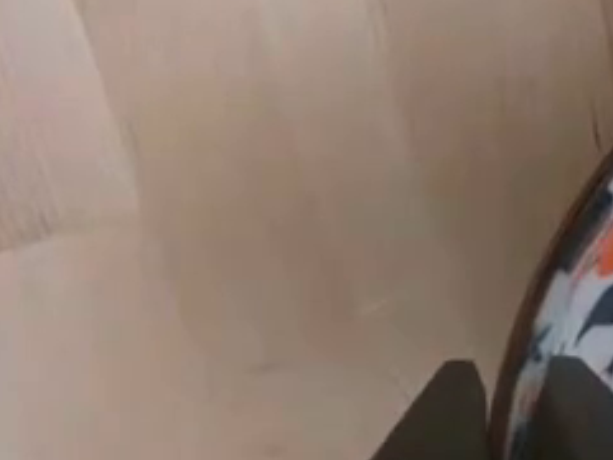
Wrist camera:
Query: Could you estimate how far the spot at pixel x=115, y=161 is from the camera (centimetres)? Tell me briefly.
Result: 13.7 centimetres, roughly.
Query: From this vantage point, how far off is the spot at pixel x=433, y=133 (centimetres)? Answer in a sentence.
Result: The spot at pixel x=433, y=133 sits about 13.1 centimetres away.
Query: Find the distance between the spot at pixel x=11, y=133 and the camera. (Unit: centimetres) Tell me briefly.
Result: Somewhere near 13.8 centimetres.
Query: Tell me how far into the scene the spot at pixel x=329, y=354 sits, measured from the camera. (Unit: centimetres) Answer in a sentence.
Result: It's about 13.8 centimetres away.
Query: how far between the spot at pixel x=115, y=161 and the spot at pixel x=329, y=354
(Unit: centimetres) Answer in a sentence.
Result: The distance is about 4.6 centimetres.
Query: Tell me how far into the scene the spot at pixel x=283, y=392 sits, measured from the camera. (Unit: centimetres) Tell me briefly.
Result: 14.0 centimetres, roughly.
